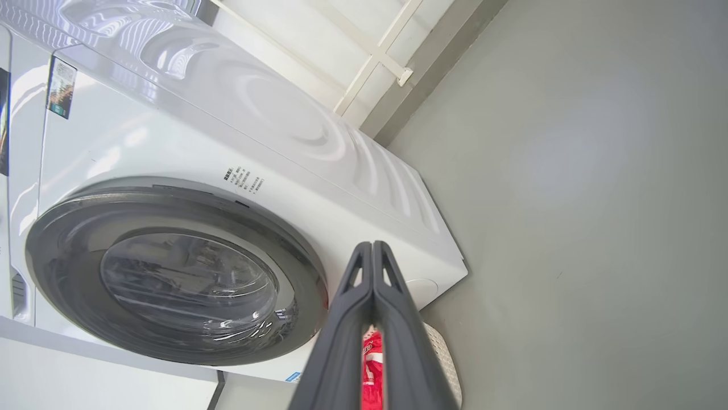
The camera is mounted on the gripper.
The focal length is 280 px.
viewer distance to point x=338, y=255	508mm
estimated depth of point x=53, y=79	298mm
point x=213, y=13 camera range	1092mm
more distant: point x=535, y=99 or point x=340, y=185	point x=535, y=99
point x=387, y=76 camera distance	1293mm
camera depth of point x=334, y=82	1284mm
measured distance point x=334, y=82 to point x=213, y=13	537mm
